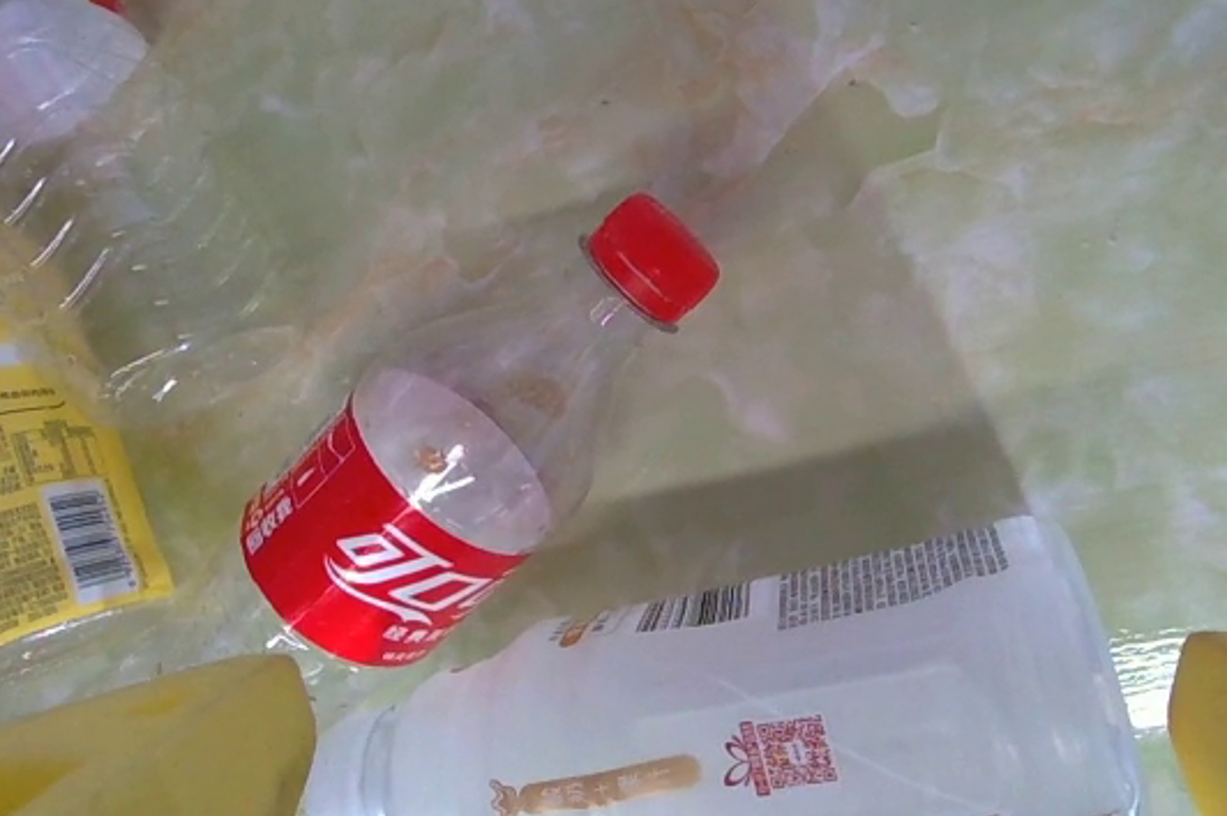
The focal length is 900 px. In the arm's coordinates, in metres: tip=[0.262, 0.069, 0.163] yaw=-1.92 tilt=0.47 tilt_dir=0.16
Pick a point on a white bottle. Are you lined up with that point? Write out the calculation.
White bottle: at (739, 727)
Spot straight below the gripper: (872, 457)
Gap right in the picture ≈ -0.023 m
Gap up in the picture ≈ -0.048 m
Picture right, in the arm's axes = (cos(yaw), sin(yaw)) = (cos(-1.92), sin(-1.92)) = (-0.342, -0.940)
Picture up, in the arm's axes = (-sin(yaw), cos(yaw)) = (0.940, -0.342)
Move = gap right × picture right + gap up × picture up = -0.023 × (-0.342, -0.940) + (-0.048) × (0.940, -0.342) = (-0.037, 0.038) m
New position = tip + move = (0.262, 0.069) + (-0.037, 0.038) = (0.225, 0.107) m
Length of the move = √((-0.037)² + 0.038²) = 0.053 m
Lined up (within 0.02 m)? 0.053 ≥ 0.02, so no
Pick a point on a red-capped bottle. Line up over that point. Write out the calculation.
Red-capped bottle: at (464, 473)
Spot straight below the gripper: (872, 457)
Gap right in the picture ≈ -0.091 m
Gap up in the picture ≈ 0.003 m
Picture right, in the arm's axes = (cos(yaw), sin(yaw)) = (cos(-1.92), sin(-1.92)) = (-0.342, -0.940)
Picture up, in the arm's axes = (-sin(yaw), cos(yaw)) = (0.940, -0.342)
Move = gap right × picture right + gap up × picture up = -0.091 × (-0.342, -0.940) + 0.003 × (0.940, -0.342) = (0.034, 0.085) m
New position = tip + move = (0.262, 0.069) + (0.034, 0.085) = (0.296, 0.154) m
Length of the move = √(0.034² + 0.085²) = 0.092 m
Lined up to begin with (within 0.02 m)? 0.092 ≥ 0.02, so no
